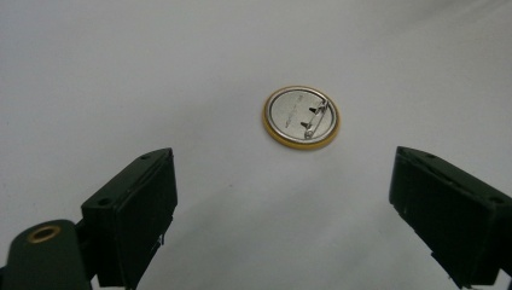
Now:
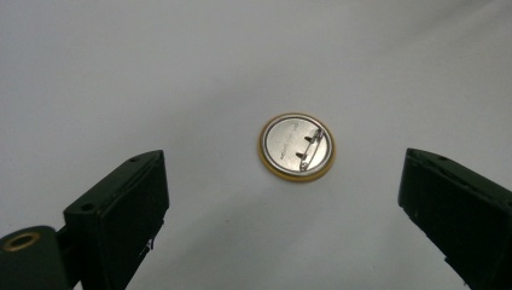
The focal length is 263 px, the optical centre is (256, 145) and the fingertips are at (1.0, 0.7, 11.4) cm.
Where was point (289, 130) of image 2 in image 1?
[293, 101]
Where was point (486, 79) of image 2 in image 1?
[485, 62]
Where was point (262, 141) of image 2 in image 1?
[267, 111]
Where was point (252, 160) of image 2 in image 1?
[256, 129]
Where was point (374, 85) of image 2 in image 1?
[377, 64]
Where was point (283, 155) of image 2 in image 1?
[287, 124]
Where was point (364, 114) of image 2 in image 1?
[367, 89]
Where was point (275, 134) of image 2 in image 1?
[280, 105]
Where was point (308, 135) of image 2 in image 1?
[313, 107]
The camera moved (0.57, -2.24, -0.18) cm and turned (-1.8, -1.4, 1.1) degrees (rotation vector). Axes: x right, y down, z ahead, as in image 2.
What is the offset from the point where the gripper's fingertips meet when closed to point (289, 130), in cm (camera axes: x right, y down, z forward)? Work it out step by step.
In image 1: (293, 101)
Lens distortion: small
Without the rotation = (293, 101) rotated by (1.8, 1.4, -1.1) degrees = (299, 92)
Shift in y = 92 - 130 = -38 px
Pixels from centre = 92 - 145 = -53 px
Depth = (focal length * move down - pixels from centre * move ahead) / shift = (263 * (-2.24) - (-53) * (-0.18)) / (-38) = (-589.12 - 9.54) / (-38) = -598.66 / (-38) = 15.8 cm
Right of the camera = (x - centre x) * depth / focal length = (289 - 256) * 15.8 / 263 = 2.0 cm
Down from the camera = (y - centre y) * depth / focal length = (130 - 145) * 15.8 / 263 = -0.9 cm
From the fingertips = (right, down, depth) - fingertips = (2.0, -0.9, 15.8) - (1.0, 0.7, 11.4) = (1.0, -1.6, 4.4) cm
If I closed now, would that point be between the fingertips? no
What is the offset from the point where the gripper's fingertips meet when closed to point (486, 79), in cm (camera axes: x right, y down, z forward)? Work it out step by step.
In image 1: (485, 62)
Lens distortion: small
Without the rotation = (485, 62) rotated by (1.8, 1.4, -1.1) degrees = (497, 46)
Shift in y = 46 - 79 = -33 px
Pixels from centre = 46 - 145 = -99 px
Depth = (focal length * move down - pixels from centre * move ahead) / shift = (263 * (-2.24) - (-99) * (-0.18)) / (-33) = (-589.12 - 17.82) / (-33) = -606.94 / (-33) = 18.4 cm
Right of the camera ~ 16.3 cm
Down from the camera ~ -4.7 cm
From the fingertips = (right, down, depth) - fingertips = (16.3, -4.7, 18.4) - (1.0, 0.7, 11.4) = (15.3, -5.4, 7.0) cm
If I closed now, would that point be between the fingertips? no
